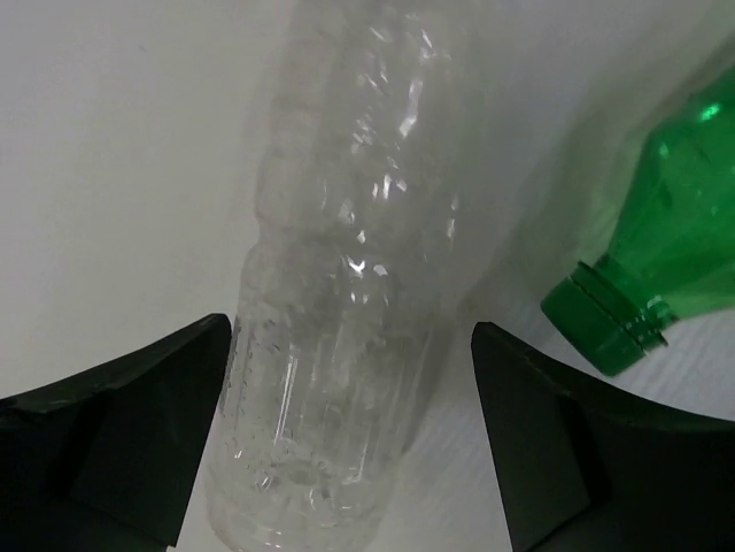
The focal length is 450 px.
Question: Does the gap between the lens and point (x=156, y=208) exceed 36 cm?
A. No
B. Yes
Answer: A

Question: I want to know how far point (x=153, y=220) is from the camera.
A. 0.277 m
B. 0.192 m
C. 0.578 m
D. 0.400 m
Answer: B

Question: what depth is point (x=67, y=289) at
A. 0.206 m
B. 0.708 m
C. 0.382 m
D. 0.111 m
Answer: A

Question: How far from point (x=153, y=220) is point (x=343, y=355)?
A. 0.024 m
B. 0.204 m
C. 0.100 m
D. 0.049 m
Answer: C

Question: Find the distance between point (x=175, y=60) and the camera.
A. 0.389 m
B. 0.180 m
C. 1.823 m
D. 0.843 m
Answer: B

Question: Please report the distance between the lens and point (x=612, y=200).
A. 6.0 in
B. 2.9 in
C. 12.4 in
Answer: A

